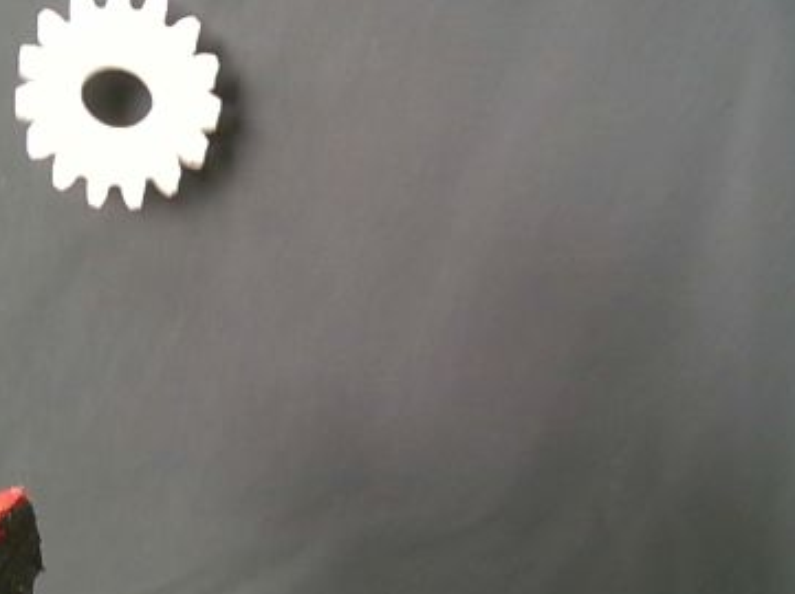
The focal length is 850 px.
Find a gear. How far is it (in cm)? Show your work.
Location: (115, 47)
Endpoints: (23, 83), (218, 104)
Size in the image = sqrt((218 - 23)**2 + (104 - 83)**2) = 196 px
Real size ~ 3.9 cm
Distance from the camera = focal length * real size / size in the image = 850 * 3.9 / 196 = 16.9 cm
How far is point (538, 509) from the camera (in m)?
0.209
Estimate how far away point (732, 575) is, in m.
0.213
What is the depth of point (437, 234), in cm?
19.7
